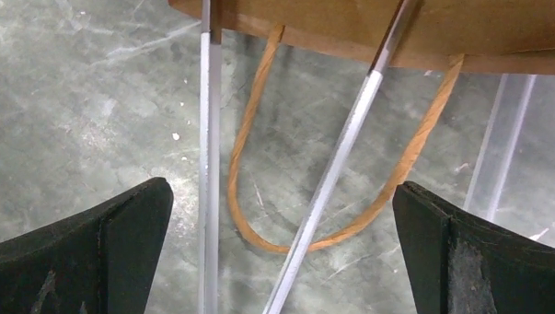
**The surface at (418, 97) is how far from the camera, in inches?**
~7.1 inches.

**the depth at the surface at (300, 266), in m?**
~0.190 meters.

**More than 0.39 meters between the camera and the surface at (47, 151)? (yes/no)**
No.

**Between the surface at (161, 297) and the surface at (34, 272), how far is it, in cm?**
~12.7 centimeters.

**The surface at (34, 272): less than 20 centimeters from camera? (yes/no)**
Yes.

